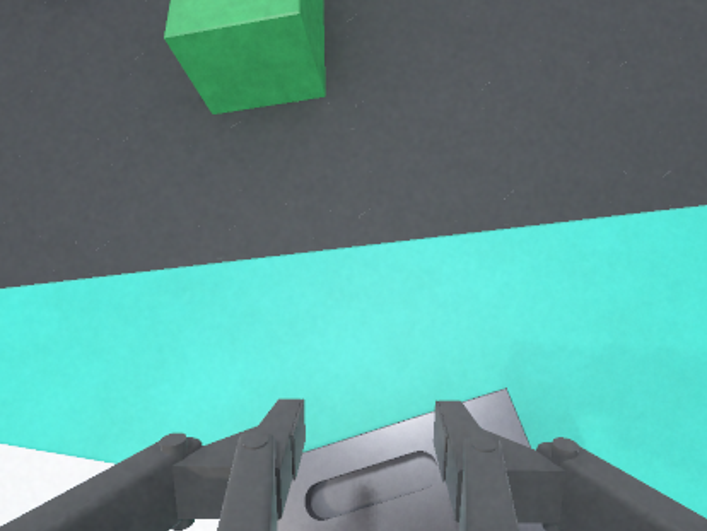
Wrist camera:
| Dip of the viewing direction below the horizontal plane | 63 degrees |
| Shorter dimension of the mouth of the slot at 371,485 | 1.3 cm |
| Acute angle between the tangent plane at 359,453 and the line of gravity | 90 degrees |
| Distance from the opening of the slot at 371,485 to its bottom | 0.8 cm |
